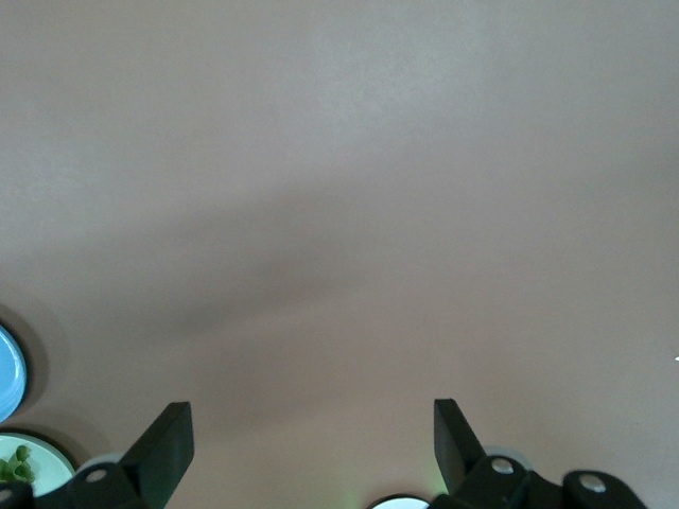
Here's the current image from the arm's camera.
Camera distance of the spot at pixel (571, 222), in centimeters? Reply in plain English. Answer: Looking through the camera, the spot at pixel (571, 222) is about 55.4 cm away.
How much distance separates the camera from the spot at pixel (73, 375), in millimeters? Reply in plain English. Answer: The spot at pixel (73, 375) sits 589 mm from the camera.
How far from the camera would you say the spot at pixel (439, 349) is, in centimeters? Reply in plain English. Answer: The range from the camera to the spot at pixel (439, 349) is 59.9 cm.
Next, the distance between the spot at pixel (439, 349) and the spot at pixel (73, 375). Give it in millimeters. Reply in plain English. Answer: The estimated distance from the spot at pixel (73, 375) to the spot at pixel (439, 349) is 533 mm.
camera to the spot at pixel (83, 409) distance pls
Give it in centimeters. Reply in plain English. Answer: The camera is separated from the spot at pixel (83, 409) by 60.5 cm.
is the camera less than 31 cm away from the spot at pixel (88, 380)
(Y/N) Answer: N
